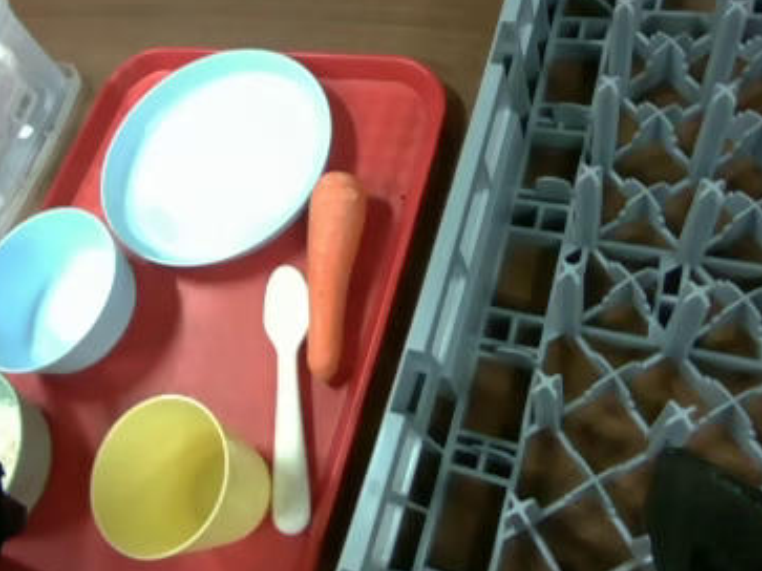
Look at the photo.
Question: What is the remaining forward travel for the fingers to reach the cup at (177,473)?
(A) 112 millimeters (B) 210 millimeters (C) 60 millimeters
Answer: B

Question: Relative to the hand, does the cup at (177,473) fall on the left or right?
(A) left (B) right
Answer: A

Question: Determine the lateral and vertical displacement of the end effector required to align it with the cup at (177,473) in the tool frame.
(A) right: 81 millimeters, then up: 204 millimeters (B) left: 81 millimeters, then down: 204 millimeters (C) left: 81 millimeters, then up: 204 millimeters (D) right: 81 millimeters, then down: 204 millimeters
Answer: B

